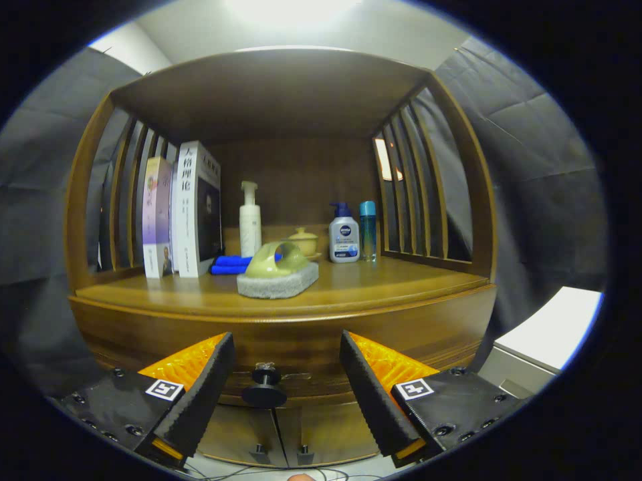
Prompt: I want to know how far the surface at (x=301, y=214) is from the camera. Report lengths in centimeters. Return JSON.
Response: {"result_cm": 53.3}

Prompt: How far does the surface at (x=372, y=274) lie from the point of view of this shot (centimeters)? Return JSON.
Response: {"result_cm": 32.2}

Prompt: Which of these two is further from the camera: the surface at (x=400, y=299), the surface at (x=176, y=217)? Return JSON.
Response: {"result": "surface at (x=176, y=217)"}

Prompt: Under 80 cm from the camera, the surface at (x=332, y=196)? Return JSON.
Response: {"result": true}

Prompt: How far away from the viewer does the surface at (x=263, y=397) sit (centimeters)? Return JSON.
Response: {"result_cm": 12.1}

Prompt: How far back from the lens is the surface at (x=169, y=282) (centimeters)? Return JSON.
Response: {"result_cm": 26.2}

